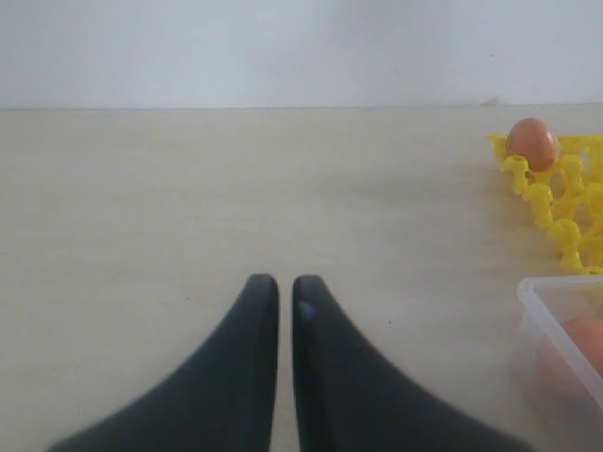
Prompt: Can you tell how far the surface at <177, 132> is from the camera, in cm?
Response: The depth is 61.4 centimetres.

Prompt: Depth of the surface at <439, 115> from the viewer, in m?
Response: 0.687 metres.

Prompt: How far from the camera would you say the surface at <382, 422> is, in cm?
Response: 6.5 centimetres.

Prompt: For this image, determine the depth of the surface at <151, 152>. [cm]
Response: Maybe 57.5 centimetres.

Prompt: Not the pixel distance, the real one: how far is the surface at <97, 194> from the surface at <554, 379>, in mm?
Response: Somewhere around 389 millimetres.

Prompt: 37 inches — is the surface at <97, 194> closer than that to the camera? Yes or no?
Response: Yes.

